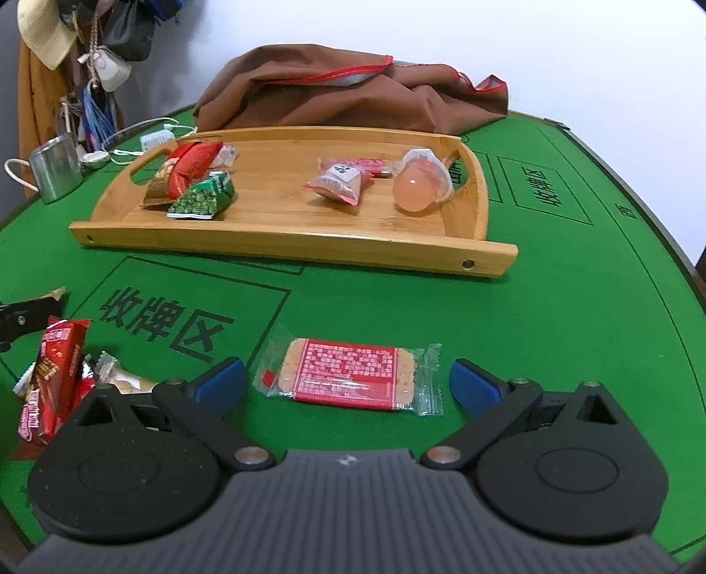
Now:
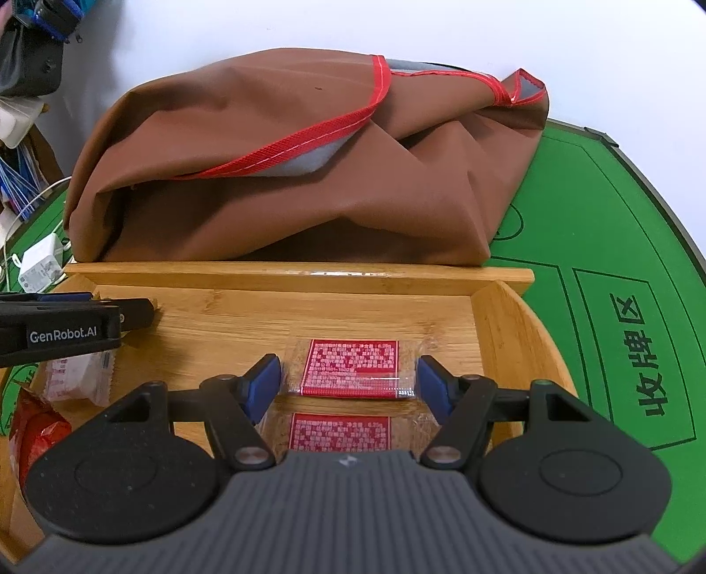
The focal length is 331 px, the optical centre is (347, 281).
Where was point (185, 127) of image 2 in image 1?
[290, 66]
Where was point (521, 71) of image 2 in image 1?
[491, 76]
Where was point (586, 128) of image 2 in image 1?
[546, 119]
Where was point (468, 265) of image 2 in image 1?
[425, 131]
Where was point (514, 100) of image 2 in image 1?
[479, 90]
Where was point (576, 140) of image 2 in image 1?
[533, 123]
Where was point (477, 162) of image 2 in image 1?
[436, 100]
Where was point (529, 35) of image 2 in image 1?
[499, 51]
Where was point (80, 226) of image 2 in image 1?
[214, 108]
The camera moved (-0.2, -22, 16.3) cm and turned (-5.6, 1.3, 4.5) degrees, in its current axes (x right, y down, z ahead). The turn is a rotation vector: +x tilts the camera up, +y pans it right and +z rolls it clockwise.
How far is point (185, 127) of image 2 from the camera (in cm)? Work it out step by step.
Match in image 1: (290, 66)
Lens distortion: too large to triangulate
Depth by eye ≈ 18.4 cm
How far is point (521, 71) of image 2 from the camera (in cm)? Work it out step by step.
Match in image 1: (491, 76)
Lens distortion: too large to triangulate
Depth by eye ≈ 41.8 cm
